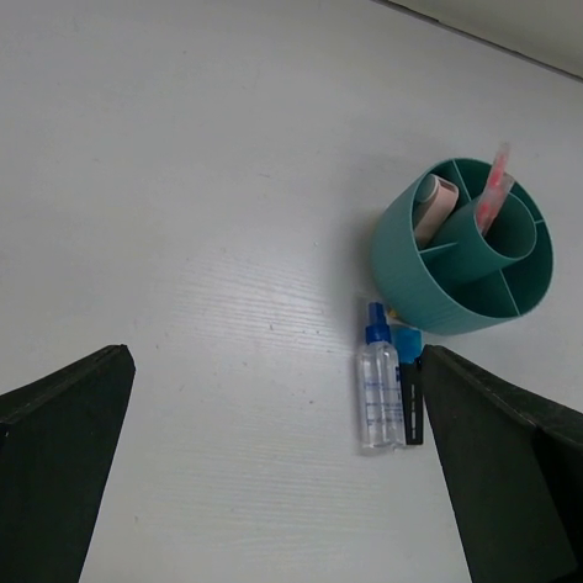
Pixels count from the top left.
| the round teal organizer at x=470, y=282 est. width | 16.1 cm |
| distance camera to the round teal organizer at x=470, y=282 | 43.7 cm |
